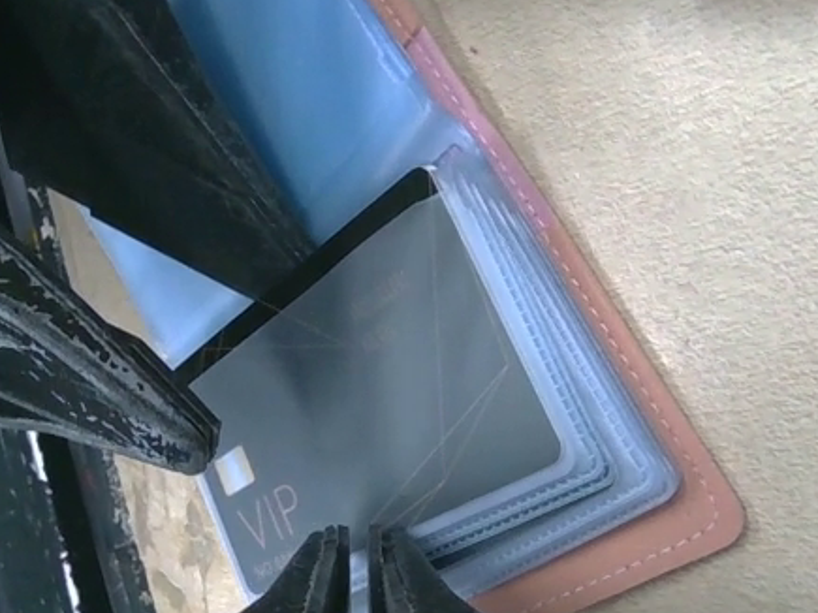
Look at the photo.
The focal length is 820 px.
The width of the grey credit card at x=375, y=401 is 4.9cm.
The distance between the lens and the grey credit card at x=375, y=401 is 15.1cm.
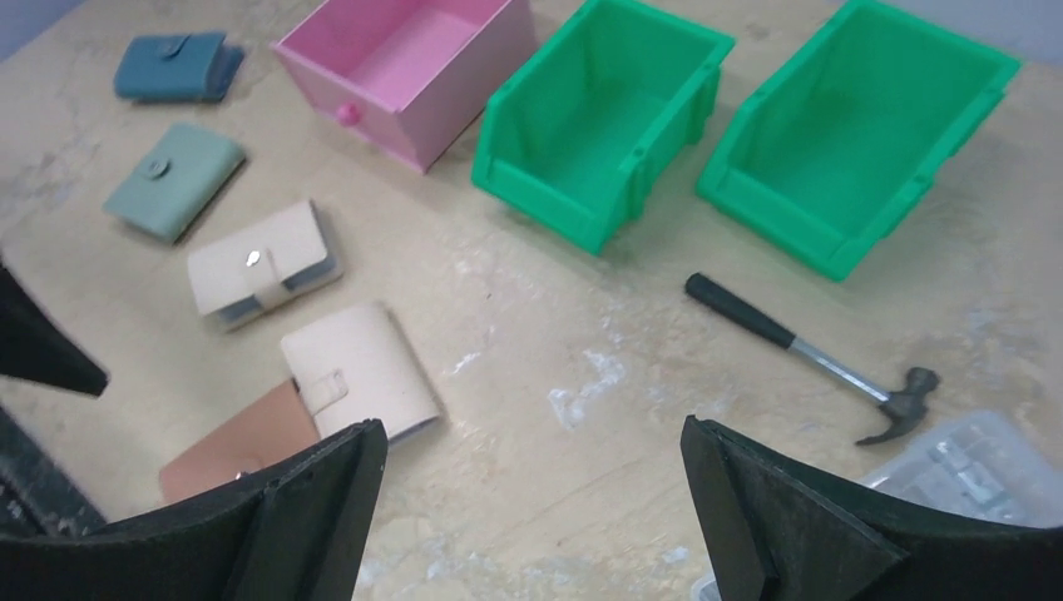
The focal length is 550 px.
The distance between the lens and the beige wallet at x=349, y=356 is 37.5cm.
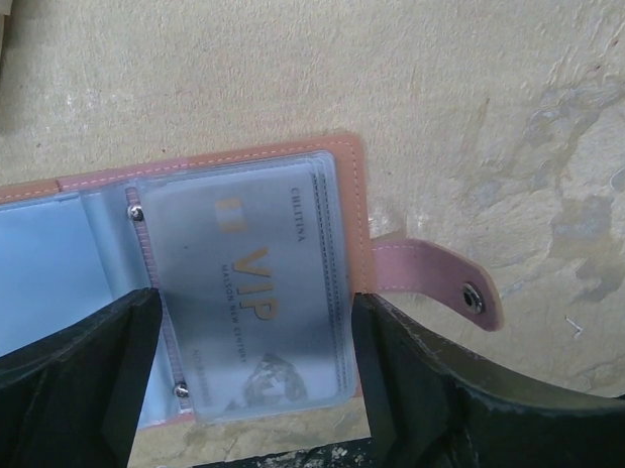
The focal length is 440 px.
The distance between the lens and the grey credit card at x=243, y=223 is 14.0cm.
